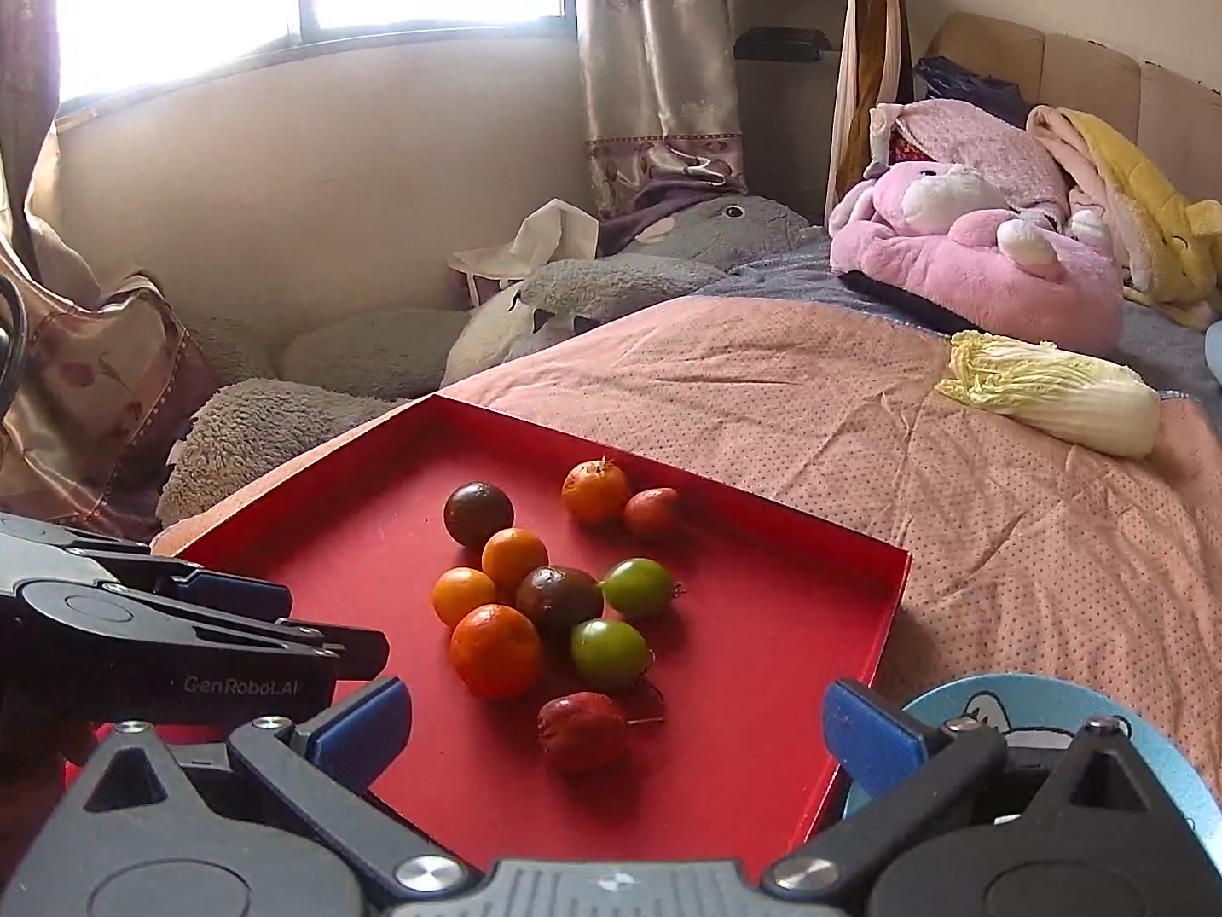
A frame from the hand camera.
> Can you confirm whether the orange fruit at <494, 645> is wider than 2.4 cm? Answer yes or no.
Yes
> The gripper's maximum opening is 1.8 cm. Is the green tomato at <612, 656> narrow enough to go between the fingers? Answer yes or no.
No
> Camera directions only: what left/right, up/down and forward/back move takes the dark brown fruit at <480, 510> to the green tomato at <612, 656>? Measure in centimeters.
7.1 cm right, 6.3 cm down, 7.0 cm back
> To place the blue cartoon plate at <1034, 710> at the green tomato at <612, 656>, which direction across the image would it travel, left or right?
Left
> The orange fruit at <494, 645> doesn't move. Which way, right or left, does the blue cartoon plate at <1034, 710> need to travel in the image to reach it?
Left
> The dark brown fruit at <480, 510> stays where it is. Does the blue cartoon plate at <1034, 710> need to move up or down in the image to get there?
Up
